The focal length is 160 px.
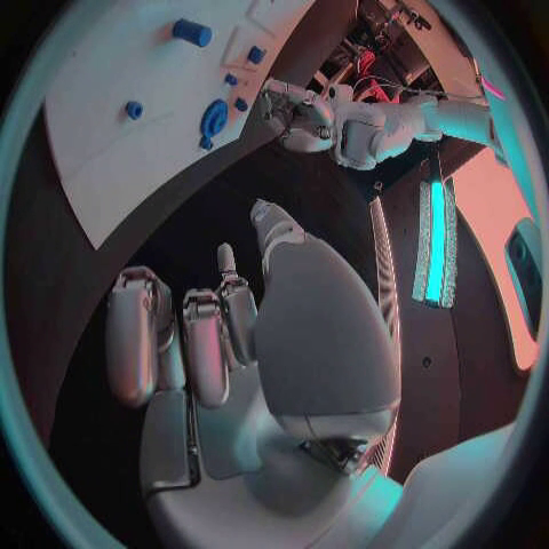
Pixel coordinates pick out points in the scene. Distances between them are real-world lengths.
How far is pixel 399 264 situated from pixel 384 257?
0.236 metres

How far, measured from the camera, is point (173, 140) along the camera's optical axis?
170 millimetres

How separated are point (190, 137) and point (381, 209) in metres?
2.782

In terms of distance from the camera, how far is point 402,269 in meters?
1.385

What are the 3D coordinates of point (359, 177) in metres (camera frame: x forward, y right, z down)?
(2.221, 1.556, -1.339)

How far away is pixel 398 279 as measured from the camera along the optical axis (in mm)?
1370

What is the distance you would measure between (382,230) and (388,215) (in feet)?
0.906

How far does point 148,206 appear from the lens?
0.218 metres

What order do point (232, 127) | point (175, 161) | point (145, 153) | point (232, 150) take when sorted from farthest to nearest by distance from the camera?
point (232, 150) → point (232, 127) → point (175, 161) → point (145, 153)

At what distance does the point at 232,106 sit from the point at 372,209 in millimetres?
2793

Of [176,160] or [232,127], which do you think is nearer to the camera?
[176,160]

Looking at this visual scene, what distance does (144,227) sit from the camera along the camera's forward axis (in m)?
0.238

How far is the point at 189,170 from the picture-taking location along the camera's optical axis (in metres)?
0.280

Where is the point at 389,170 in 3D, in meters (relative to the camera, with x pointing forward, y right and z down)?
(1.978, 2.078, -1.438)

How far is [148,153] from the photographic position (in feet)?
0.466

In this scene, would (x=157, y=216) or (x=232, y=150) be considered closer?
(x=157, y=216)

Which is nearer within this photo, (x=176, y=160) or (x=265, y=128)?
(x=176, y=160)

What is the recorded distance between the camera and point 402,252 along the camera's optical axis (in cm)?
146.8

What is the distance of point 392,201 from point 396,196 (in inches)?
4.87

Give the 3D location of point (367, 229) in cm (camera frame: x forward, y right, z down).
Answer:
(188.3, 137.1, -50.3)

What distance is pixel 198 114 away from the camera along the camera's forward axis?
179 millimetres

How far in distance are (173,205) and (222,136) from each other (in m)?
0.171

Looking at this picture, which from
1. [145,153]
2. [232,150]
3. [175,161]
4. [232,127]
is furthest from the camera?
[232,150]
